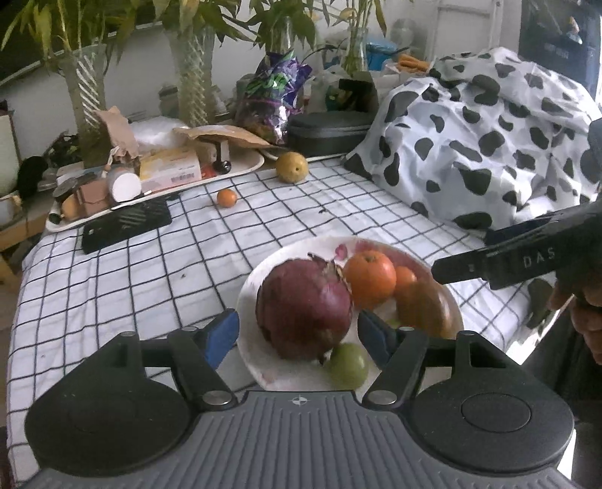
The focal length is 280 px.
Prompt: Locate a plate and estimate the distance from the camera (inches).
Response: (252, 361), 7.4 inches

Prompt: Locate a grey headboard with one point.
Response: I can't tell, because I don't see any grey headboard.

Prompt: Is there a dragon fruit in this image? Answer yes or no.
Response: yes

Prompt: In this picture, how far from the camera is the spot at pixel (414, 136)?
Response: Close to 17.5 inches.

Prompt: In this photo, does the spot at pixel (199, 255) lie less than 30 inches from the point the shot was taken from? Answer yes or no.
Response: yes

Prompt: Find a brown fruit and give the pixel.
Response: (425, 307)

